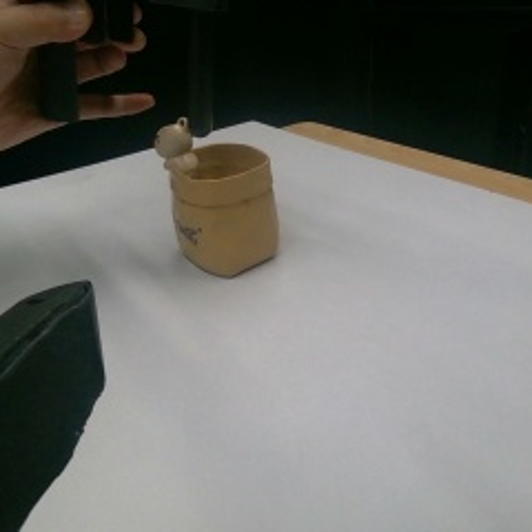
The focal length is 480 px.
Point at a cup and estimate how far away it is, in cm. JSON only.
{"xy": [224, 193], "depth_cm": 32.2}
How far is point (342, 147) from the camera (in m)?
0.64
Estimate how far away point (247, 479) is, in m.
0.21
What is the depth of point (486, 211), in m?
0.42
